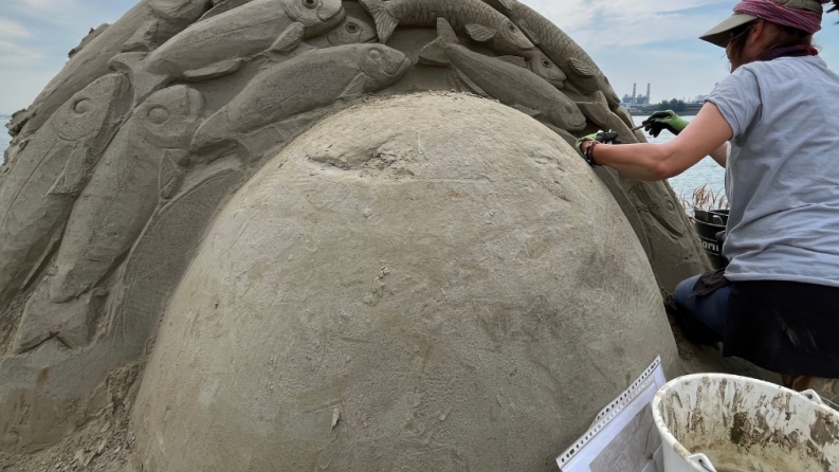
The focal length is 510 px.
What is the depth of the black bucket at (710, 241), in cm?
302.3
